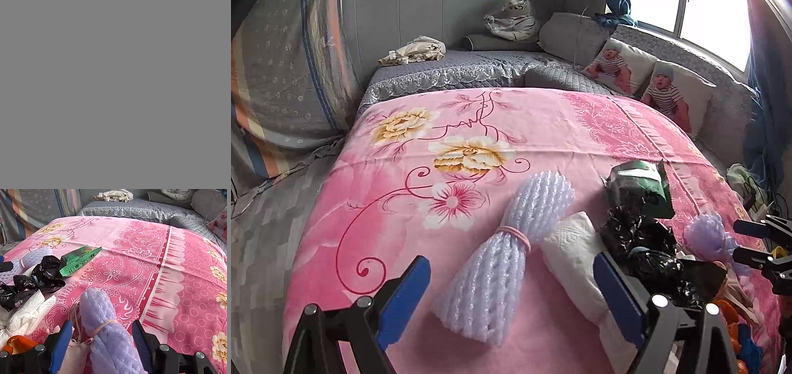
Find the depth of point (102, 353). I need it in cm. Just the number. 10.9
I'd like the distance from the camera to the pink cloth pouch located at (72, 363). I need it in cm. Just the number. 10.9
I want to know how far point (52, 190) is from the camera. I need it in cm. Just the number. 135.2
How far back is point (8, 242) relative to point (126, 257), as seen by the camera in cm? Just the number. 165.6
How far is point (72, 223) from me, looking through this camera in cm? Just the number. 45.9
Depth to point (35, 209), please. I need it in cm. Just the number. 152.8
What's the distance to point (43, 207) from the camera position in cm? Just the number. 151.8
